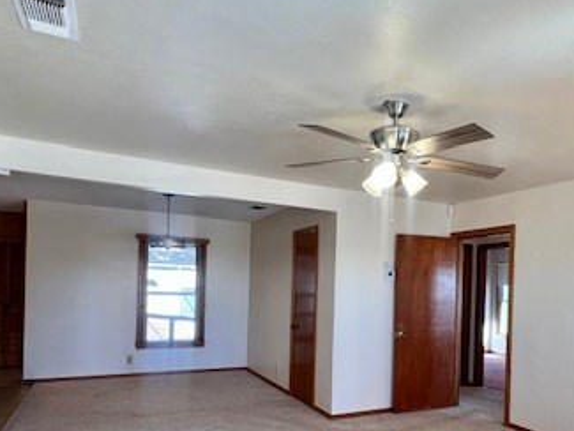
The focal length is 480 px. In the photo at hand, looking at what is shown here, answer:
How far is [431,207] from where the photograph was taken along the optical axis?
5465 mm

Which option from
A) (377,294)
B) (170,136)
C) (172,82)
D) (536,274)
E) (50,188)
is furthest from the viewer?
(50,188)

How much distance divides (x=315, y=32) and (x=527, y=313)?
142 inches

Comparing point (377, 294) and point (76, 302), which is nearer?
point (377, 294)

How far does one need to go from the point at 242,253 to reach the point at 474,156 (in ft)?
15.9

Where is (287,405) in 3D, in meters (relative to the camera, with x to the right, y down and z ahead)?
(0.02, 2.22, 5.33)

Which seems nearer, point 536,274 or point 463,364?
point 536,274

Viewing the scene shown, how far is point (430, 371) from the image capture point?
5.14 meters

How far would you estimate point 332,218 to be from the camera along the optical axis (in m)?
5.16

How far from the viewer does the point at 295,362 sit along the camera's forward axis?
5.81m

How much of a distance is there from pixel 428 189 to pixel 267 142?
2062 millimetres

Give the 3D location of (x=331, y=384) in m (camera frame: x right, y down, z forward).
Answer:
(0.48, 1.80, 4.83)

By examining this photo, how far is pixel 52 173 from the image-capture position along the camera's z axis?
4.09 meters

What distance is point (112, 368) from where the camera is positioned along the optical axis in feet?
23.0

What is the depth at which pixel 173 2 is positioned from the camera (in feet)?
6.57

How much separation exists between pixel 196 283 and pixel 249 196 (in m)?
3.20

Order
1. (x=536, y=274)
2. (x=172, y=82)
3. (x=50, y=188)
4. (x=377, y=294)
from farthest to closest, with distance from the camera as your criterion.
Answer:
(x=50, y=188), (x=377, y=294), (x=536, y=274), (x=172, y=82)

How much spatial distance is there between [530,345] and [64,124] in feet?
14.1

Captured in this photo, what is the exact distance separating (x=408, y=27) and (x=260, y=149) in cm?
196

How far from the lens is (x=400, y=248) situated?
524 cm

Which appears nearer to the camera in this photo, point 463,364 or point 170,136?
point 170,136

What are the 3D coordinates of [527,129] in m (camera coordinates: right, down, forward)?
(1.53, -0.53, 2.94)

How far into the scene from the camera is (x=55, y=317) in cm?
687
